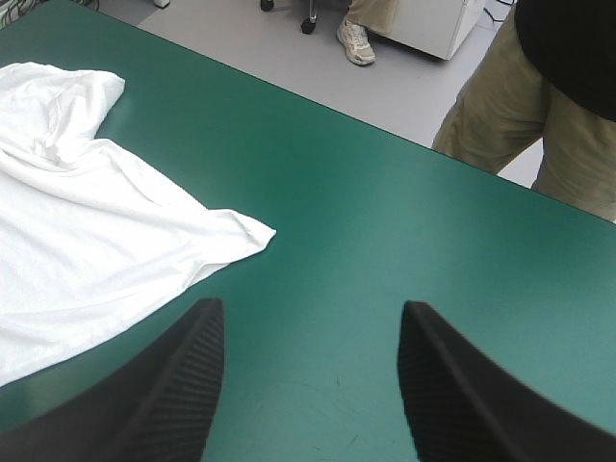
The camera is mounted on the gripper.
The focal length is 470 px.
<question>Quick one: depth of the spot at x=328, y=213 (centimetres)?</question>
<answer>62.7</answer>
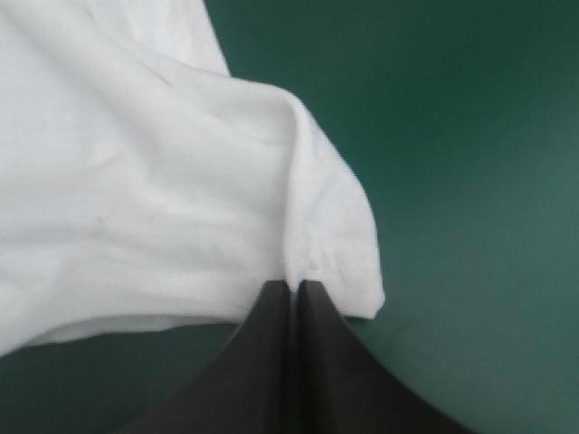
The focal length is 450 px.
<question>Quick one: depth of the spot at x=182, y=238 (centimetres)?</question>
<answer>13.3</answer>
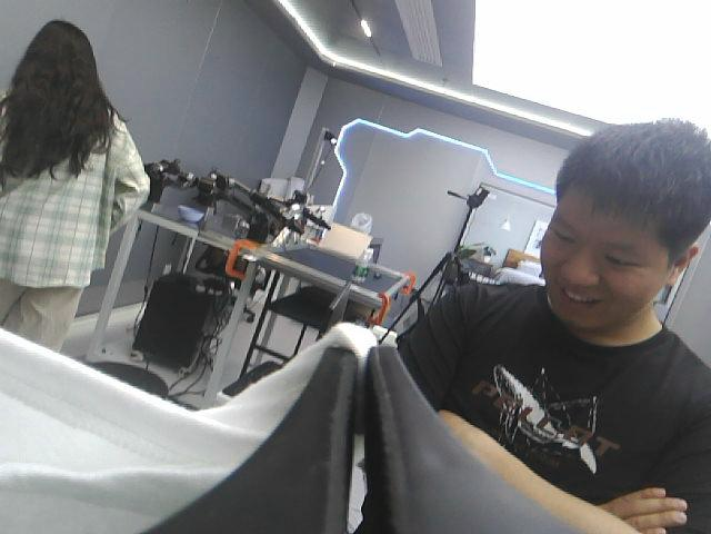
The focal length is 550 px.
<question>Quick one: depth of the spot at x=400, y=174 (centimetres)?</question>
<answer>413.2</answer>
